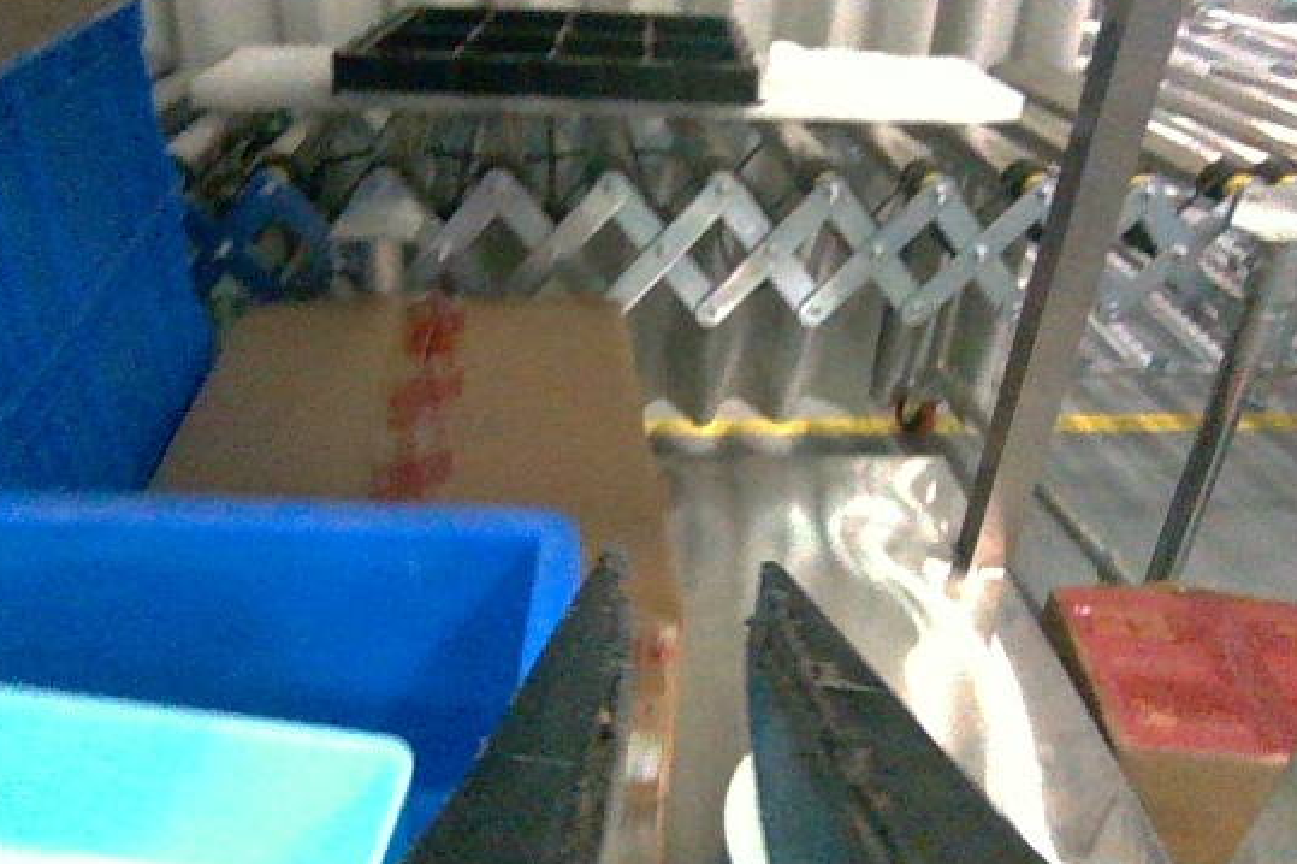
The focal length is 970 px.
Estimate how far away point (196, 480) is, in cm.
73.3
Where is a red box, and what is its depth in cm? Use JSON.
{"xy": [1206, 665], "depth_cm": 88.3}
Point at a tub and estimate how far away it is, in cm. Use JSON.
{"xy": [78, 809], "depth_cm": 42.9}
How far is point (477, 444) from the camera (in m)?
0.785
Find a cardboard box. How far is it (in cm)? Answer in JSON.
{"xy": [439, 407], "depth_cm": 82.3}
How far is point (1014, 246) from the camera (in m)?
1.032
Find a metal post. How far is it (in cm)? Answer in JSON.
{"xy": [1062, 232], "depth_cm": 74.4}
